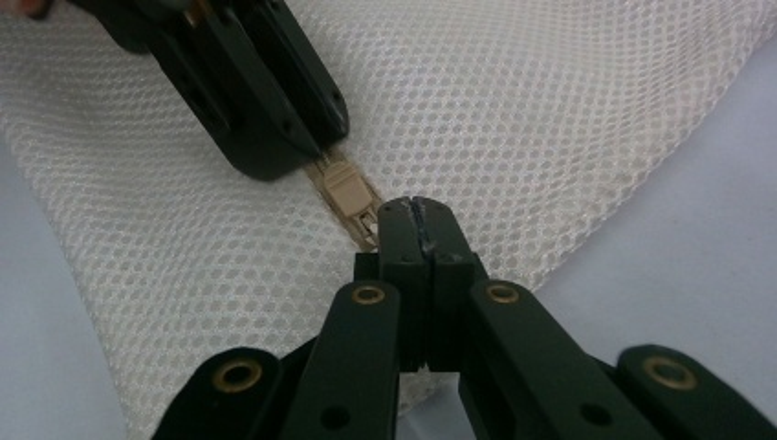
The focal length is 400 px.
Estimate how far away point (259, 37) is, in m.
0.110
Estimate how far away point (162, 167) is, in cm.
11.9
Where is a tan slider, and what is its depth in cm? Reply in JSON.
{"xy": [345, 197], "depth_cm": 10.0}
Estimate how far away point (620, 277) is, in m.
0.104
